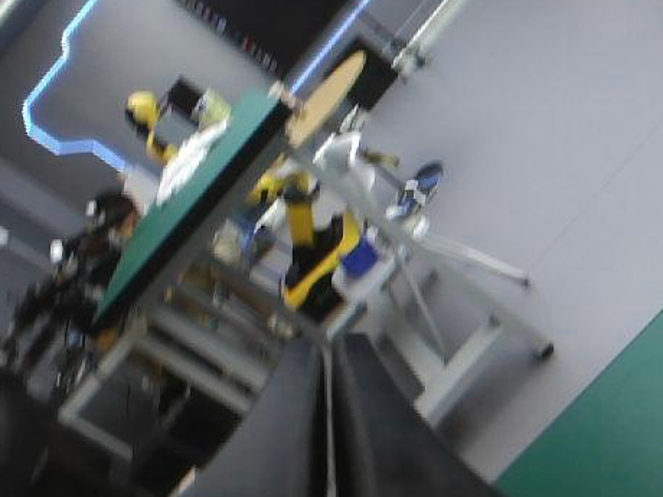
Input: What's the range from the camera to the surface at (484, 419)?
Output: 193.5 cm
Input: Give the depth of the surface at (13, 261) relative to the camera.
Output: 391.7 cm
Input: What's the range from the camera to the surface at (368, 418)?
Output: 9.0 cm
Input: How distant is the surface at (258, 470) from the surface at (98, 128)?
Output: 481.6 cm
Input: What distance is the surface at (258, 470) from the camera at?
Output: 7.9 cm
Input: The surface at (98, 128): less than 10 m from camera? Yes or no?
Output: Yes
